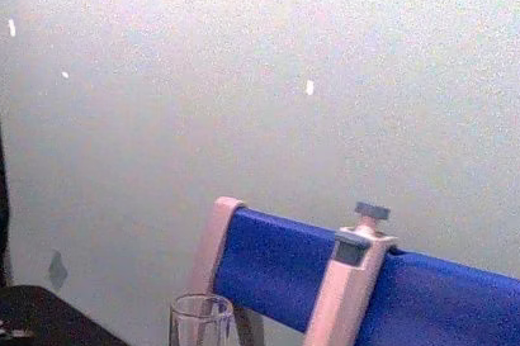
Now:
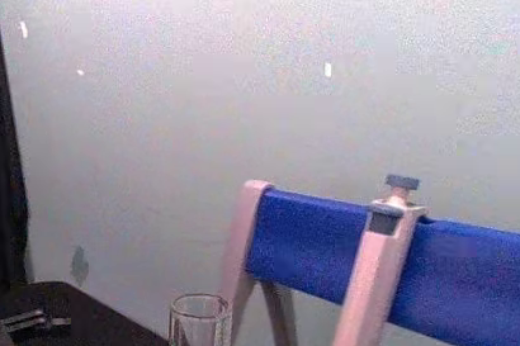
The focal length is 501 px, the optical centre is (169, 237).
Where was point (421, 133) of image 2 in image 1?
[399, 158]
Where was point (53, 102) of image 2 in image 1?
[38, 104]
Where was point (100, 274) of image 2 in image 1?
[77, 280]
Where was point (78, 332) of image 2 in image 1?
[46, 342]
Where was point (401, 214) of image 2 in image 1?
[369, 245]
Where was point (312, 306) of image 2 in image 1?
[284, 327]
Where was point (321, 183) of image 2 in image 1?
[298, 202]
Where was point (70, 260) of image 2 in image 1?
[48, 264]
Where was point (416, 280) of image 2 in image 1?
[381, 313]
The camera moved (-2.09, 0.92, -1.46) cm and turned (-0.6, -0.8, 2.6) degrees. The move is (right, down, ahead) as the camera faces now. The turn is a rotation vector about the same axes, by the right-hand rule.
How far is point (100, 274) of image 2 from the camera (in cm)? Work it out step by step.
Same point in image 1: (77, 280)
Lens distortion: small
Corrected for the turn = (77, 280) rotated by (0.6, 0.8, -2.6) degrees = (86, 279)
Shift in x = 86 - 100 = -14 px
Pixels from centre = 86 - 169 = -83 px
Depth = (focal length * move right - pixels from centre * move ahead) / shift = (501 * (-2.09) - (-83) * (-1.46)) / (-14) = (-1047.09 - 121.18) / (-14) = -1168.27 / (-14) = 83.4 cm
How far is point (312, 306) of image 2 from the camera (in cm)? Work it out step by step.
Same point in image 1: (284, 327)
Lens distortion: small
Corrected for the turn = (284, 327) rotated by (0.6, 0.8, -2.6) degrees = (295, 316)
Shift in x = 295 - 312 = -17 px
Pixels from centre = 295 - 169 = 126 px
Depth = (focal length * move right - pixels from centre * move ahead) / shift = (501 * (-2.09) - 126 * (-1.46)) / (-17) = (-1047.09 - (-183.96)) / (-17) = -863.13 / (-17) = 50.8 cm
